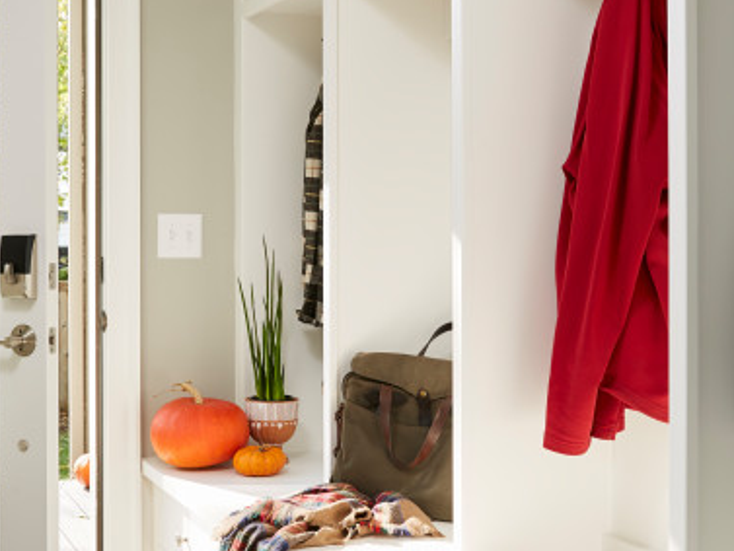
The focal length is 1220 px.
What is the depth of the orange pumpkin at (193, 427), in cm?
324.2
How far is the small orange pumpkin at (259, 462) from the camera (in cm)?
315.8
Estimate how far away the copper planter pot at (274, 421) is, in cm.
329.3
